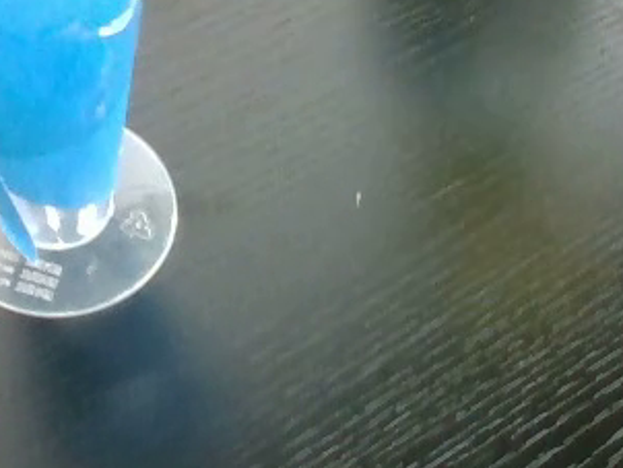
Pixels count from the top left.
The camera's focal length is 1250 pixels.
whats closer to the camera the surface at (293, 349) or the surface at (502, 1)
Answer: the surface at (293, 349)
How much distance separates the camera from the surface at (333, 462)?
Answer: 26.9 centimetres
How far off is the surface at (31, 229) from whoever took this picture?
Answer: 27.4 centimetres
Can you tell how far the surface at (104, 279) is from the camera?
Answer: 28.5 centimetres
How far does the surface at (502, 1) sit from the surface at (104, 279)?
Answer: 13.1 centimetres
